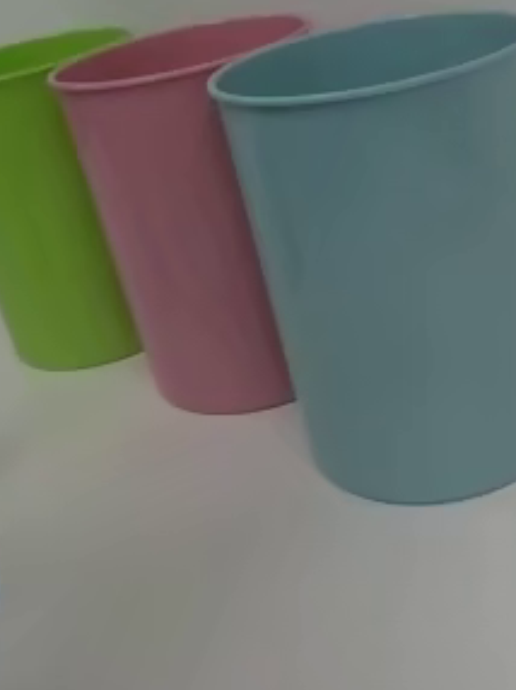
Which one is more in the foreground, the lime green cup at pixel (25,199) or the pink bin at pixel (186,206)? the pink bin
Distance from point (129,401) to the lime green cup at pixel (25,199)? approx. 15.7 cm
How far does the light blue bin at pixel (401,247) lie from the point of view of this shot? approx. 42.1 cm
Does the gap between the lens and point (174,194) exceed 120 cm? no
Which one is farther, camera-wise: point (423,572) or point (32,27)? point (32,27)
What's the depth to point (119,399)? approx. 67.3 cm
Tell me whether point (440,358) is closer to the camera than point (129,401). yes
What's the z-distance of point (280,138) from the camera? approx. 41.5 cm
